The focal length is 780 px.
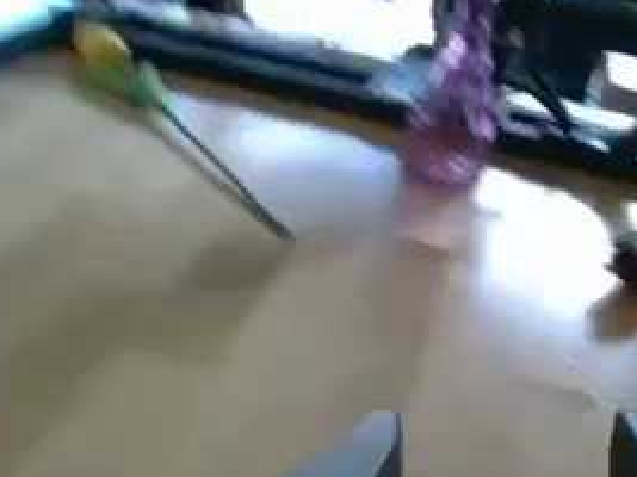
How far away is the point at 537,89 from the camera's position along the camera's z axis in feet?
2.18

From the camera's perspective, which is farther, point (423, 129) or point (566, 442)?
point (423, 129)

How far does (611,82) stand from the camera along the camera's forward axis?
0.99 metres

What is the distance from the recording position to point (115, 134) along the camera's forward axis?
601mm

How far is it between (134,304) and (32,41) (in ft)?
1.27

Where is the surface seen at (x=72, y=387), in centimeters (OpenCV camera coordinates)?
(-11.0, 6.9, 36.7)

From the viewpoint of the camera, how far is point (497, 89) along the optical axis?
24.17 inches

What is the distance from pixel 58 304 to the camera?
0.42 metres

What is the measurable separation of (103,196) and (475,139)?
27.2 centimetres

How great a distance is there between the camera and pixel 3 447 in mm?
333

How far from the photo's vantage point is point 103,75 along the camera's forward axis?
0.68 metres

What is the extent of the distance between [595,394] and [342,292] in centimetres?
15.6

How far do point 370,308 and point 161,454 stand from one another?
0.508 feet

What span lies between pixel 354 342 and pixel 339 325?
0.63 inches

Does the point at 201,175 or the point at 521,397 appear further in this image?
the point at 201,175

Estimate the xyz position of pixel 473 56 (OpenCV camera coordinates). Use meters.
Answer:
(0.120, -0.139, 0.594)

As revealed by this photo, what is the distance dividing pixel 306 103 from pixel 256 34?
0.461 ft

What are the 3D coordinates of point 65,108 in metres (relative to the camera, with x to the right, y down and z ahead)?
(-0.186, -0.096, 0.627)

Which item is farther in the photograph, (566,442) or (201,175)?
(201,175)

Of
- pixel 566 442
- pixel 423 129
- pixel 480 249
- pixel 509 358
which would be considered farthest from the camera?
pixel 423 129

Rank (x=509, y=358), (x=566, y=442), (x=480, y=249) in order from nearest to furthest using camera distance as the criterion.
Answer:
(x=566, y=442), (x=509, y=358), (x=480, y=249)

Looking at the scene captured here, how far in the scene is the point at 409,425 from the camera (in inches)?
14.33

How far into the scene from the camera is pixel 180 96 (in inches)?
26.80
